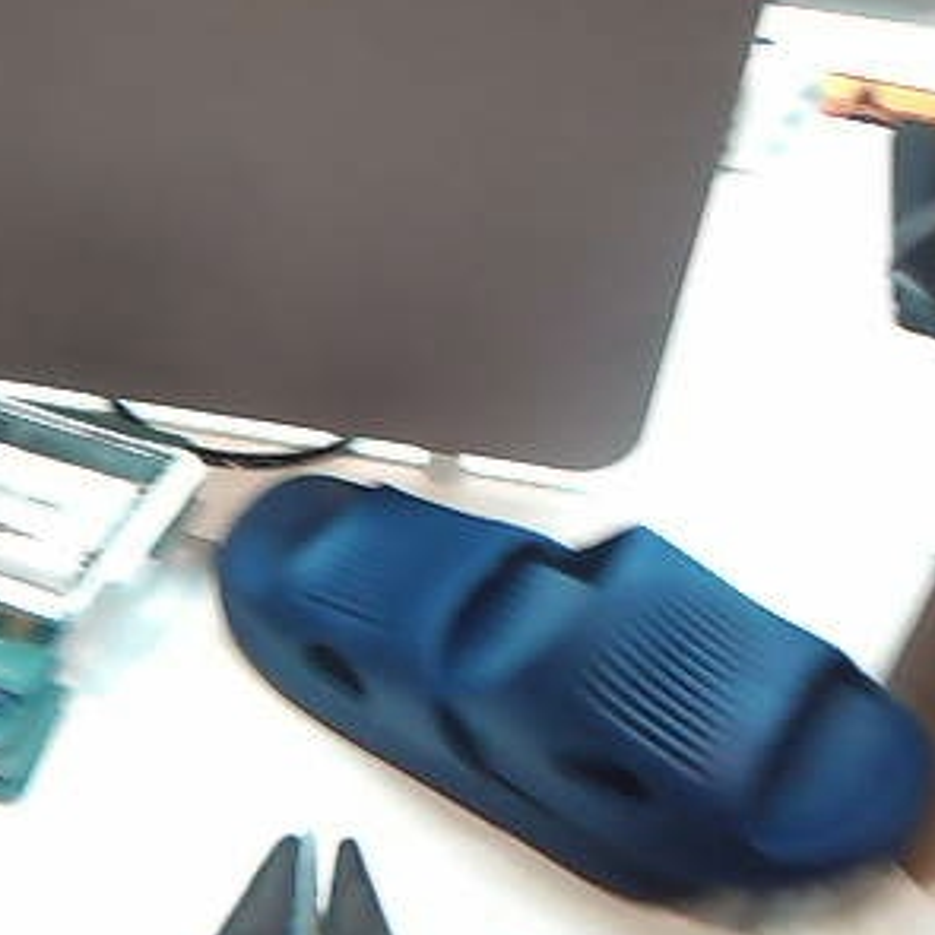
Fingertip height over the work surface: 17.1 inches
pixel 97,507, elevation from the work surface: 2.9 inches
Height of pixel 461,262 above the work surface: 5.6 inches
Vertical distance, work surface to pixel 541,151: 8.2 inches
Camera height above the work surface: 20.5 inches
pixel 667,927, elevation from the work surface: 0.0 inches
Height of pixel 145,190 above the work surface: 6.2 inches
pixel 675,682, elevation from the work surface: 3.8 inches
